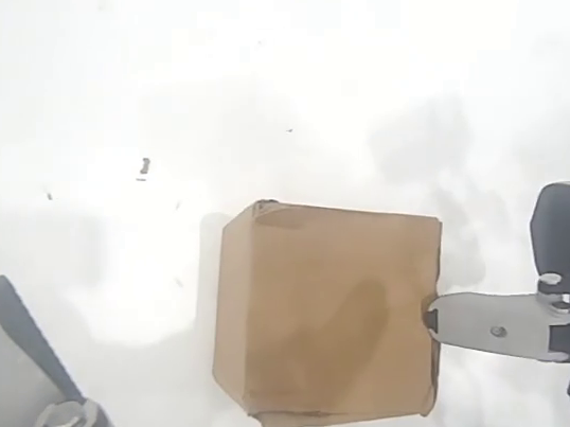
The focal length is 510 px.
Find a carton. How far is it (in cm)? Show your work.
Position in the image: (327, 314)
Endpoints: (323, 425), (331, 208)
Size in the image = √((331 − 323)² + (425 − 208)²) = 217 px
Real size ≈ 8.2 cm
Depth = focal length × real size ÷ size in the image = 510 × 8.2 ÷ 217 = 19.3 cm
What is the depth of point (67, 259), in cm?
23.2
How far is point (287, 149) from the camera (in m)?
0.275
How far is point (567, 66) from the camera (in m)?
0.356
